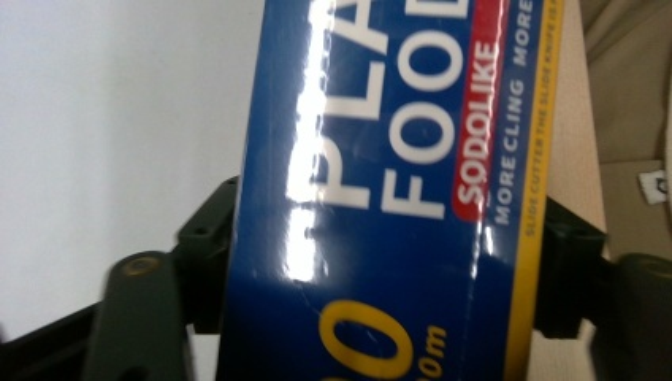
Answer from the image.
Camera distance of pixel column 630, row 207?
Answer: 20.0 centimeters
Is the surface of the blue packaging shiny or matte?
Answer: Shiny
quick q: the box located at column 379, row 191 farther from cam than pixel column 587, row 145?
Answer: no
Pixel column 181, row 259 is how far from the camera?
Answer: 7.5 centimeters
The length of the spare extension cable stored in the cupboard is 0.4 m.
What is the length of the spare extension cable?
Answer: The spare extension cable is 0.4 m long.
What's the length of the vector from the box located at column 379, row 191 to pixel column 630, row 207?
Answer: 21.5 centimeters
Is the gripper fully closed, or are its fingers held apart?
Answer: Held apart
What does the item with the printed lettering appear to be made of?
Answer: Glossy printed cardboard
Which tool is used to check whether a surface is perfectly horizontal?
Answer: A spirit level
